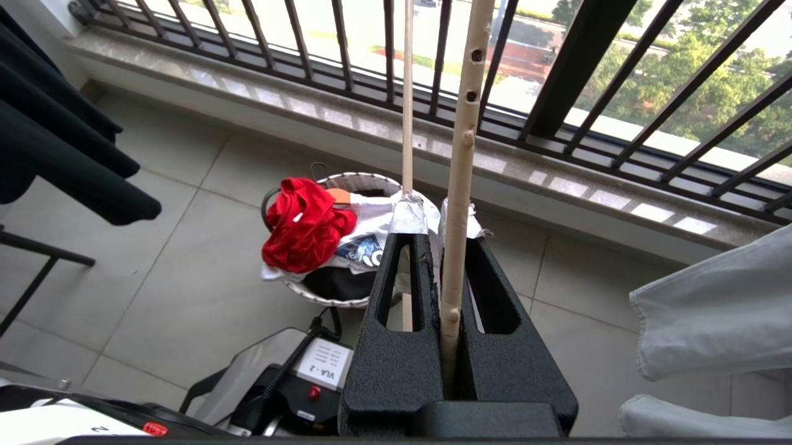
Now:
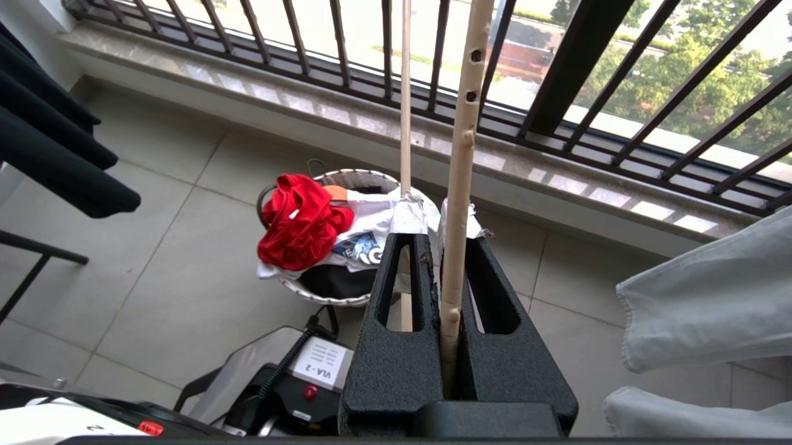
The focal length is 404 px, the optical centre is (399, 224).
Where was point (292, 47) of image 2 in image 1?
[295, 51]
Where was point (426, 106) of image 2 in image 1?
[428, 110]
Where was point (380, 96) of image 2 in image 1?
[382, 100]
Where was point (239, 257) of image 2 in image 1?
[244, 258]
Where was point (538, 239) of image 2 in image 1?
[539, 240]
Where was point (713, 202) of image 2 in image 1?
[712, 204]
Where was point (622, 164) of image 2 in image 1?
[622, 167]
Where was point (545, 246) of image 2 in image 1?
[546, 248]
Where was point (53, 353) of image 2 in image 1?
[61, 353]
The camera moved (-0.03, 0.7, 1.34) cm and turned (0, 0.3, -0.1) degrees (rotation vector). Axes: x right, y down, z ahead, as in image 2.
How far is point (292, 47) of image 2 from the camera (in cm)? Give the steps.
Match in image 1: (295, 51)
Lens distortion: small
Corrected for the turn = (295, 51) rotated by (0, -0.3, 0.1) degrees = (293, 51)
Disparity in y = 51 - 47 = 4 px, too small to triangulate
Depth by eye: about 115.9 cm
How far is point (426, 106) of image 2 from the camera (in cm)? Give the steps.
Match in image 1: (428, 110)
Lens distortion: small
Corrected for the turn = (428, 110) rotated by (0, -0.3, 0.1) degrees = (426, 110)
Disparity in y = 110 - 106 = 4 px, too small to triangulate
Depth by eye: about 110.6 cm
